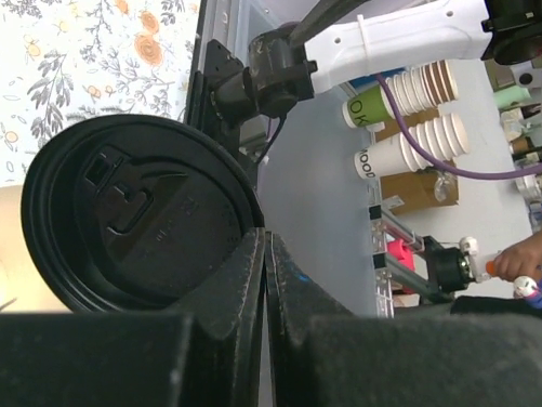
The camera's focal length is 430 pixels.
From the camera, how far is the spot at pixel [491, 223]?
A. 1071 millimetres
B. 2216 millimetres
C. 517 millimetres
B
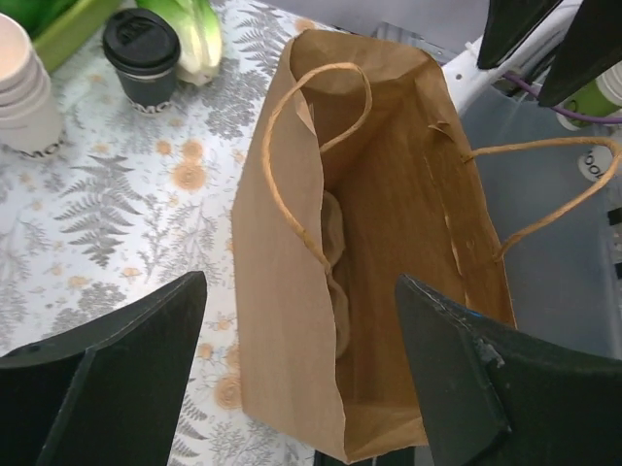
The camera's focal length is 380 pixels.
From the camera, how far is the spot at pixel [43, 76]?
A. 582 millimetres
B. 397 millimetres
B
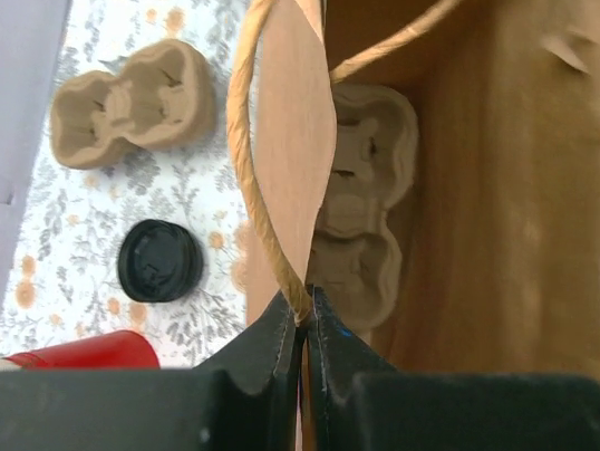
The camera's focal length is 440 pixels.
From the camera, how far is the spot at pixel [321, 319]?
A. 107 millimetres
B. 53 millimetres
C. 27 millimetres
A
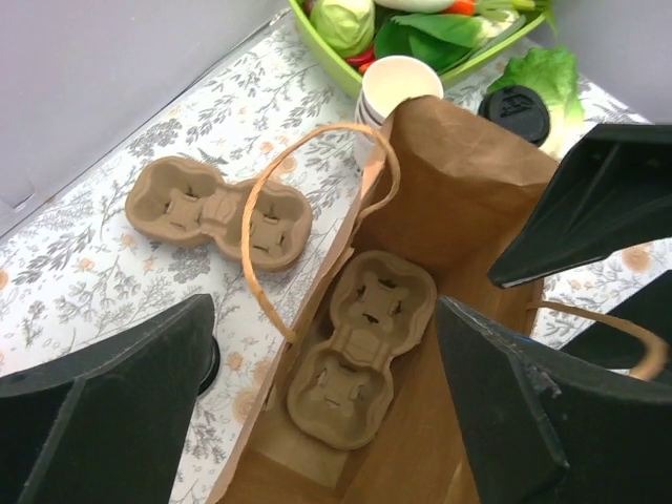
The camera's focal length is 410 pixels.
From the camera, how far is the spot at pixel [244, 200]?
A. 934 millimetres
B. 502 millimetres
B
